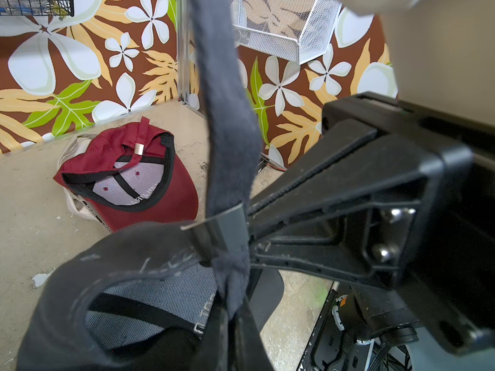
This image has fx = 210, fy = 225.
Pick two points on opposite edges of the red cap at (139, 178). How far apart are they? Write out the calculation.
Real size ≈ 16.9 cm
Edge pixels: (87, 201), (180, 161)
Size in the image = sqrt((180 - 87)^2 + (201 - 161)^2) = 101 px
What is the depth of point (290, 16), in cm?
48.5
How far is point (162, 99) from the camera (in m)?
0.794
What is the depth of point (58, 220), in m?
0.400
